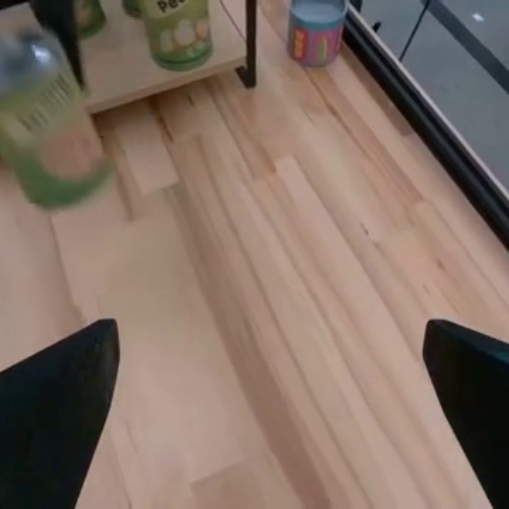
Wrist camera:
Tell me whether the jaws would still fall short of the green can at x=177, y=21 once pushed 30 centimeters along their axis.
yes
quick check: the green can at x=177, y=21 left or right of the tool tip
Relative to my fingers, the green can at x=177, y=21 is on my left.
